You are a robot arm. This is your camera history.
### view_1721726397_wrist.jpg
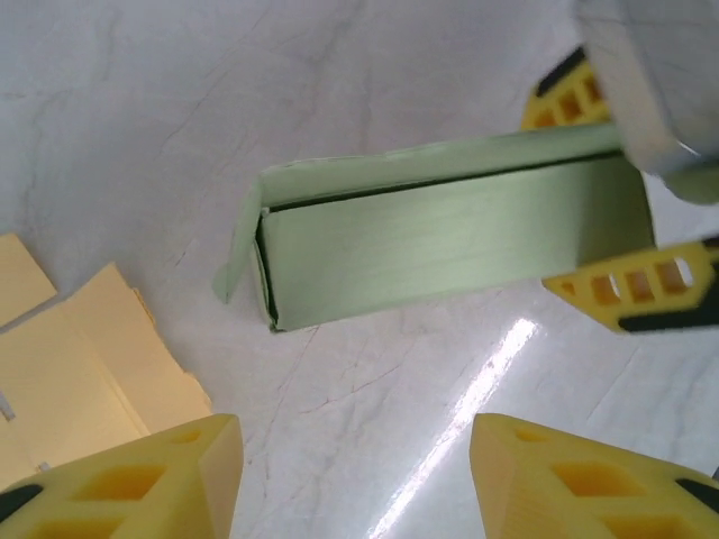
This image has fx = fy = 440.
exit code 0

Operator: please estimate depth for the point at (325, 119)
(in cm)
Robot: It's about 25.3 centimetres away.
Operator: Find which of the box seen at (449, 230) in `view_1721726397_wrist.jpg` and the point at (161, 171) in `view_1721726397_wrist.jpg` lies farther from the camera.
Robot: The more distant is the point at (161, 171) in `view_1721726397_wrist.jpg`.
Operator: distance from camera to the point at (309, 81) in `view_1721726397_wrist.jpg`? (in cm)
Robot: Maybe 25.3 centimetres.
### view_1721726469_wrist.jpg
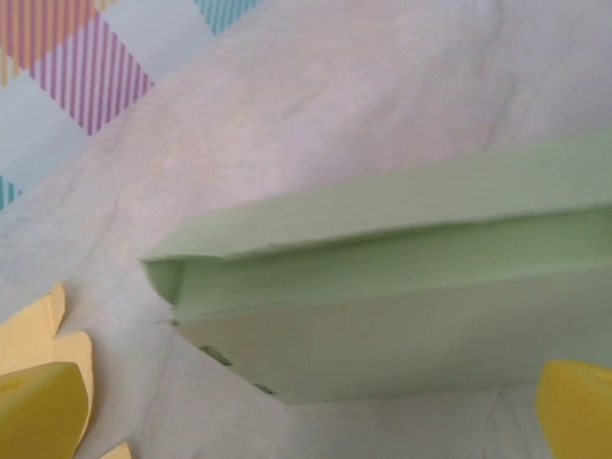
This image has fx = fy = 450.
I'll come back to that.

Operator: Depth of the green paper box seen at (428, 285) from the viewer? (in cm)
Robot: Maybe 12.8 centimetres.
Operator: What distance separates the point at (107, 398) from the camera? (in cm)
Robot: That's 26.9 centimetres.
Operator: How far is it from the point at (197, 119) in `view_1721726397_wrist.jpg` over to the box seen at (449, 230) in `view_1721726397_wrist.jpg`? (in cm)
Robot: My estimate is 16.5 centimetres.
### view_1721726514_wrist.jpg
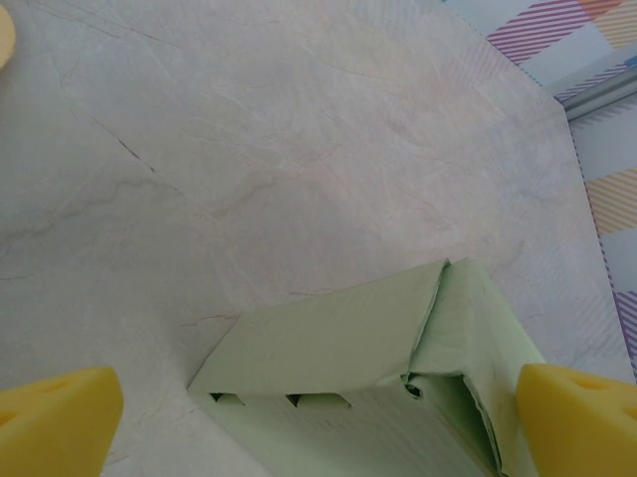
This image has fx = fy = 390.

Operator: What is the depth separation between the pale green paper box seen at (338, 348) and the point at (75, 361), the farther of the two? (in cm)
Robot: It's 2.8 centimetres deeper.
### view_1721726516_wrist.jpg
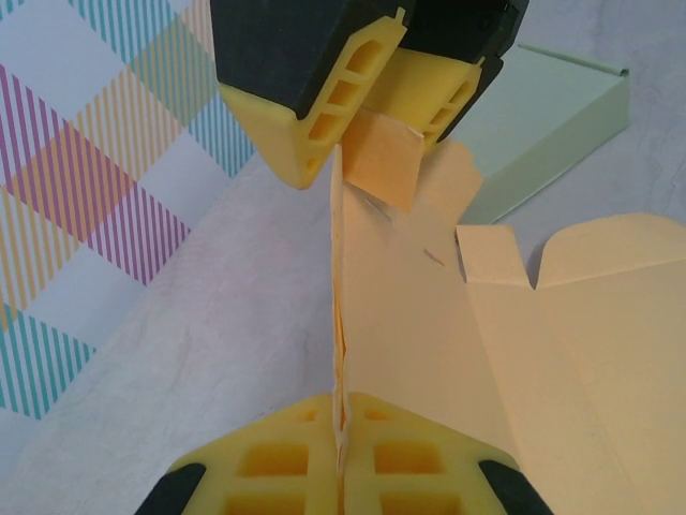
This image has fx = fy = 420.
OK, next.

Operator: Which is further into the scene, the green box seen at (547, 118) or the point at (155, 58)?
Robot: The point at (155, 58) is further away.
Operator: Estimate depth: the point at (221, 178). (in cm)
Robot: Maybe 54.9 centimetres.
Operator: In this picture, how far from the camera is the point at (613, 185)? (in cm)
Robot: The camera is 27.6 centimetres from the point at (613, 185).
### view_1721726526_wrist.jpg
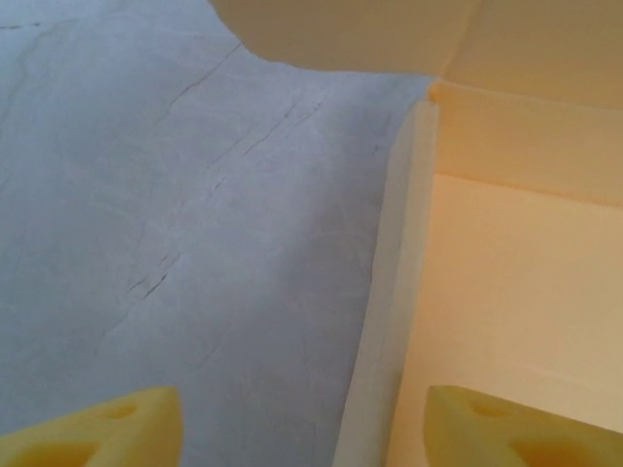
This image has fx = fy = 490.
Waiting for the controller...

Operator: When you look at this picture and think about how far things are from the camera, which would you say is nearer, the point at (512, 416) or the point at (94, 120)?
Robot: The point at (512, 416) is closest.
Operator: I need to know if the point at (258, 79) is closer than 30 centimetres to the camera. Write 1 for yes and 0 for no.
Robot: 1
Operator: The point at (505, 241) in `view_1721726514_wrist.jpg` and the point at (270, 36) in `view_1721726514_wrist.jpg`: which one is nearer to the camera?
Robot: The point at (270, 36) in `view_1721726514_wrist.jpg` is nearer.
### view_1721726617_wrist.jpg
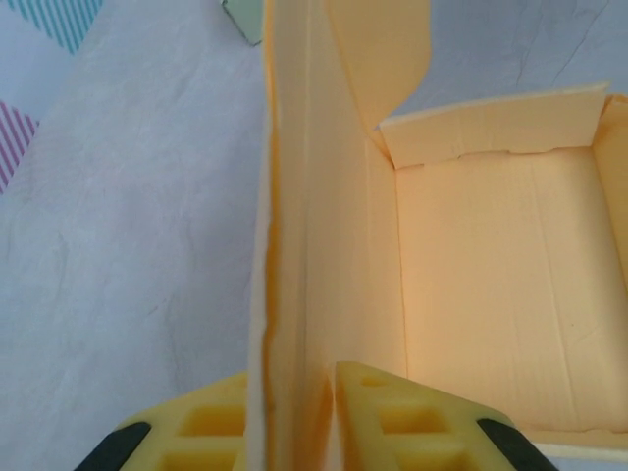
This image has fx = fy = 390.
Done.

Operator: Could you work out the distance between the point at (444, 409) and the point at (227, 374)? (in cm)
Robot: Estimated: 19.1 centimetres.
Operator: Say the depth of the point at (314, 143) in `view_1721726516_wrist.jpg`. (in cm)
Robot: About 12.9 centimetres from the camera.
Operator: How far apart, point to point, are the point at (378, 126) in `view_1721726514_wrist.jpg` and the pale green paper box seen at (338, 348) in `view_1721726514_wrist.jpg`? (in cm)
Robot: Straight line: 20.2 centimetres.
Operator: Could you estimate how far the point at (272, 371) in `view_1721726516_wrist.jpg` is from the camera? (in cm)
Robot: The point at (272, 371) in `view_1721726516_wrist.jpg` sits about 32.2 centimetres away.
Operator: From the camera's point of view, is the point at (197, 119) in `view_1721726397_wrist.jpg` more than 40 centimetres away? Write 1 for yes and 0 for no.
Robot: 0
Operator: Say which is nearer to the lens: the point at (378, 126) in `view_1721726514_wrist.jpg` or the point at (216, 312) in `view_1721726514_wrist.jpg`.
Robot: The nearer one is the point at (216, 312) in `view_1721726514_wrist.jpg`.
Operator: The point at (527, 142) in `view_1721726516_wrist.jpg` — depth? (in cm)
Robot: Maybe 27.7 centimetres.
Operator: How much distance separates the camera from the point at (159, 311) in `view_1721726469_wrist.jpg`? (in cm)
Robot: The camera is 29.2 centimetres from the point at (159, 311) in `view_1721726469_wrist.jpg`.
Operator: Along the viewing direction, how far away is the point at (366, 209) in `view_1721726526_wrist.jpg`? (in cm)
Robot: Its depth is about 14.9 centimetres.
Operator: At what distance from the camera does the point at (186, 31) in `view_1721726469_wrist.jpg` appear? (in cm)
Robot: 47.6 centimetres from the camera.
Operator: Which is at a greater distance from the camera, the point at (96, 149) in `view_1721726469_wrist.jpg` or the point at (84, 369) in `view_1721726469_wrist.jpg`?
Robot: The point at (96, 149) in `view_1721726469_wrist.jpg` lies farther out.
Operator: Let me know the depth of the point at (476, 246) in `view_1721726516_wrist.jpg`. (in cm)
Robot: The camera is 25.3 centimetres from the point at (476, 246) in `view_1721726516_wrist.jpg`.
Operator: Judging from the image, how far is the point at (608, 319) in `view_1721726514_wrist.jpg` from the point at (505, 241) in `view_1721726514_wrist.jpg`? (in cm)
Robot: Estimated: 24.3 centimetres.
